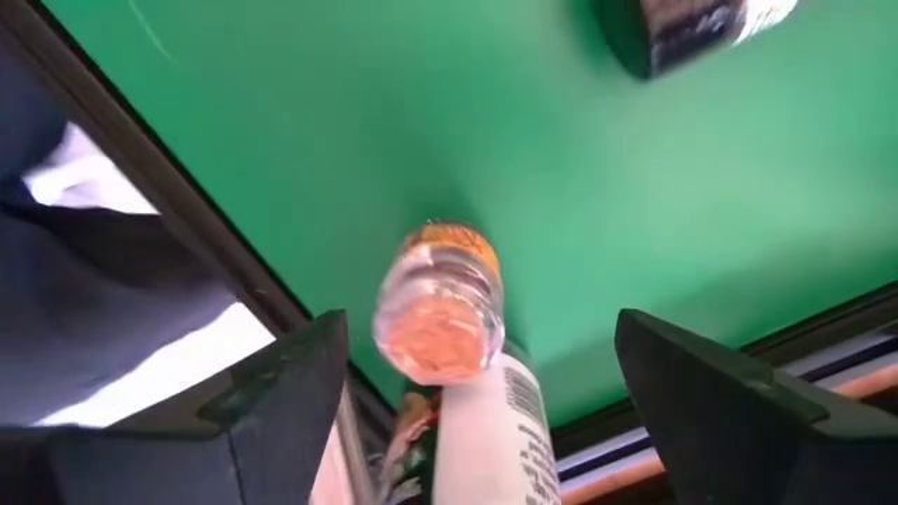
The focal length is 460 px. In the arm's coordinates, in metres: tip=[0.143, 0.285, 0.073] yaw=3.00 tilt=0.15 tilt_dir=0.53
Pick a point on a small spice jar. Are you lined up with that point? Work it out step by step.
Small spice jar: at (441, 302)
Where the gripper would land: (497, 212)
Gap right in the image ≈ -0.015 m
Gap up in the image ≈ -0.008 m
Image right, in the arm's axes = (cos(yaw), sin(yaw)) = (cos(3.00), sin(3.00)) = (-0.990, 0.141)
Image up, in the arm's axes = (-sin(yaw), cos(yaw)) = (-0.141, -0.990)
Move = gap right * image right + gap up * image up = -0.015 * (-0.990, 0.141) + (-0.008) * (-0.141, -0.990) = (0.016, 0.006) m
New position = tip + move = (0.143, 0.285) + (0.016, 0.006) = (0.159, 0.291) m
Length of the move = sqrt(0.016^2 + 0.006^2) = 0.017 m
Lined up (within 0.02 m)? 0.017 < 0.02, so yes
